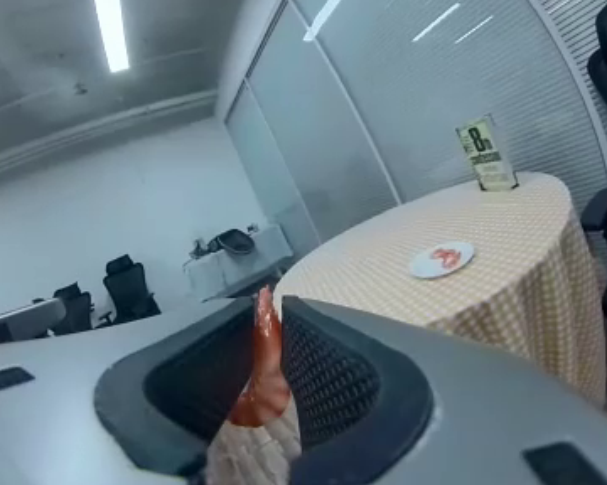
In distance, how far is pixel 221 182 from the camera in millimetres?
3246

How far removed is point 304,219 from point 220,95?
2014 millimetres

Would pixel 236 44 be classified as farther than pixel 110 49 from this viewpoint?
Yes

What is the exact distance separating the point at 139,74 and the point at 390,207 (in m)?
3.31

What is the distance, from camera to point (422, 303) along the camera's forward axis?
483 mm

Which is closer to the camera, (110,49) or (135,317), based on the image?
(110,49)

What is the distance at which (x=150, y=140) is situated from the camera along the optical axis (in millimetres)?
2866

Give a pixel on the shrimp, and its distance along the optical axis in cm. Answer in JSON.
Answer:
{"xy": [265, 367], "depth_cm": 11.1}

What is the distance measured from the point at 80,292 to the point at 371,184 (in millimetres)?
2908

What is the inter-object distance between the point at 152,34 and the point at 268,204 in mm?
2655

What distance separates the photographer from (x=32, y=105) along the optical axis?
1.78 metres

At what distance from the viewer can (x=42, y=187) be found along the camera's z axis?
7.377ft

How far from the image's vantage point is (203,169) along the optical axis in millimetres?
3153

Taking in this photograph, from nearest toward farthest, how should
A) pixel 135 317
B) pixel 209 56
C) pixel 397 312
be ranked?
1. pixel 397 312
2. pixel 135 317
3. pixel 209 56

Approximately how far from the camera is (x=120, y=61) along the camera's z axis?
5.121 feet

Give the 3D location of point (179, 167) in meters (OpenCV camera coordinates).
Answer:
(-1.657, -0.952, 3.033)

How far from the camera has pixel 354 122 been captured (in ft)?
4.94

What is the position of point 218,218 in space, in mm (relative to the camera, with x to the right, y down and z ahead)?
(-1114, -294, 3226)
